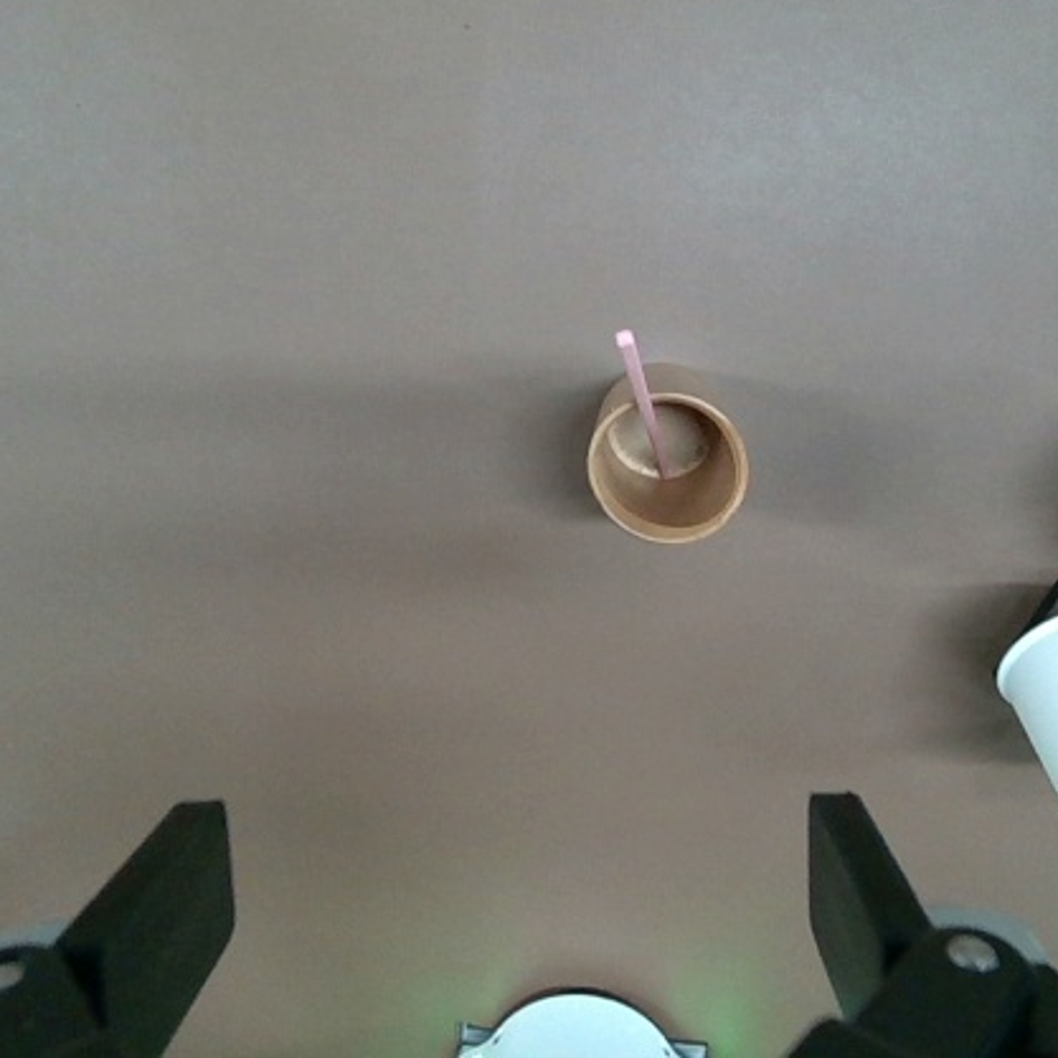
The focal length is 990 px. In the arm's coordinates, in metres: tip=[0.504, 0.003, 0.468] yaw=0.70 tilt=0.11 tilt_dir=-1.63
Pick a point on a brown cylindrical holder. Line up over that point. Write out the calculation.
Brown cylindrical holder: pixel (681, 506)
Spot straight below the gripper: (620, 403)
Error right in the image ≈ 0.037 m
Error up in the image ≈ -0.048 m
Image right, in the arm's axes = (cos(yaw), sin(yaw)) = (cos(0.70), sin(0.70)) = (0.765, 0.644)
Image up, in the arm's axes = (-sin(yaw), cos(yaw)) = (-0.644, 0.765)
Move = error right × image right + error up × image up = 0.037 × (0.765, 0.644) + (-0.048) × (-0.644, 0.765) = (0.059, -0.013) m
New position = tip + move = (0.504, 0.003) + (0.059, -0.013) = (0.563, -0.010) m
Length of the move = √(0.059² + (-0.013)²) = 0.060 m
Already lined up (within 0.02 m)? 0.060 ≥ 0.02, so no
